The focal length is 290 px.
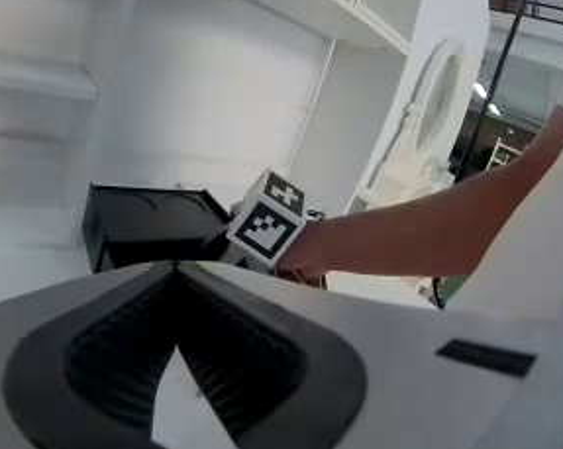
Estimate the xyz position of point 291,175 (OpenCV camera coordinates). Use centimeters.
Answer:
(3.5, -15.5, 98.6)

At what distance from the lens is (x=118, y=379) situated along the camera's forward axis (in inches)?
3.19

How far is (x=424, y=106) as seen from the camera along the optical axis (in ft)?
4.595

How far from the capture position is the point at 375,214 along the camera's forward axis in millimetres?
338

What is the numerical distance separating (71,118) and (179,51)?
27.8 cm

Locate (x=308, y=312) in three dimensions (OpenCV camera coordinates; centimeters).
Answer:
(0.8, 2.4, 8.7)

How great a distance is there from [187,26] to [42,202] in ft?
1.526

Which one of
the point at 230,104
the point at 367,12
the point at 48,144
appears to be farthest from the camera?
the point at 230,104

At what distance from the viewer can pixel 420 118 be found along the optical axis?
1.432 m

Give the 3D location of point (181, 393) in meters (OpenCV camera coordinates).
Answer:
(-0.098, 0.198, 0.330)

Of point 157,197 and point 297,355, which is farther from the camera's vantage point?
point 157,197

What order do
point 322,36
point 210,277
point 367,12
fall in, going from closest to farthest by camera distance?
1. point 210,277
2. point 367,12
3. point 322,36

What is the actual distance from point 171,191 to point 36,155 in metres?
0.288

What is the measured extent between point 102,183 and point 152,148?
0.142 meters

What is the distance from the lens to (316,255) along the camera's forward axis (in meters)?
0.355

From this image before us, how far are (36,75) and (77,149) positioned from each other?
0.137m

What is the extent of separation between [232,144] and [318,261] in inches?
20.03

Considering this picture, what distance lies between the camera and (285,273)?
15.07 inches

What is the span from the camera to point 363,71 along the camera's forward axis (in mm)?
774

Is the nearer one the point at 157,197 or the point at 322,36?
the point at 157,197

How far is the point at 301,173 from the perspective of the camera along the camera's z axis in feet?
3.153

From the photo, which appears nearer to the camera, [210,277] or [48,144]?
[210,277]

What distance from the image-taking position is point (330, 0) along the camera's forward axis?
1.446ft
